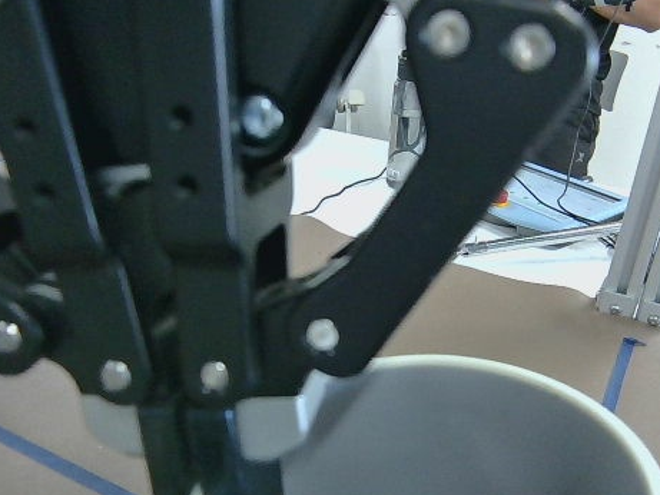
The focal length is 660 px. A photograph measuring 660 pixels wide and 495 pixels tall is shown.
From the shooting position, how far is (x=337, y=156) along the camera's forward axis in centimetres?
133.1

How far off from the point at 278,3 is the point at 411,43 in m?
0.019

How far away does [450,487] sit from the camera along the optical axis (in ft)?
0.515

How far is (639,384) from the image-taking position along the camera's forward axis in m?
0.499

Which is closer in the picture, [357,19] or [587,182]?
[357,19]

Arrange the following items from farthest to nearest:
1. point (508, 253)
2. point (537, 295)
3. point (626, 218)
point (508, 253)
point (537, 295)
point (626, 218)

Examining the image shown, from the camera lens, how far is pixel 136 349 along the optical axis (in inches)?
4.35

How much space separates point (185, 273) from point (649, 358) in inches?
20.57

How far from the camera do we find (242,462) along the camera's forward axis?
11.7cm

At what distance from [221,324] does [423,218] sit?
36 millimetres

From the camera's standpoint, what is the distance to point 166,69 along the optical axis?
3.57 inches

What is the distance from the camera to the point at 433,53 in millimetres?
85

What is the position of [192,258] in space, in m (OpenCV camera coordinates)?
(-0.021, 0.002, 0.101)

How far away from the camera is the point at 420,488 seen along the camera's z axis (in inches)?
6.25

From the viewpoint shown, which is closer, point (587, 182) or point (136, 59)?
point (136, 59)

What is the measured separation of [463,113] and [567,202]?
1.033 metres

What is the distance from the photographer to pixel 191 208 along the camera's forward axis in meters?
0.097

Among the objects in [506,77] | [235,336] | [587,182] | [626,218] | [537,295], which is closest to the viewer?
[506,77]

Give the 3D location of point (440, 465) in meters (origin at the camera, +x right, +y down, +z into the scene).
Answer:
(0.027, 0.053, 0.156)

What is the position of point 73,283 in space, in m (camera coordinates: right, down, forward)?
(-0.041, 0.006, 0.108)

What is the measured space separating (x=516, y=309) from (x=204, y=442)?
0.520m

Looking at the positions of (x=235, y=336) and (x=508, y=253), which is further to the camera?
(x=508, y=253)

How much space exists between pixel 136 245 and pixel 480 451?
9.4 cm
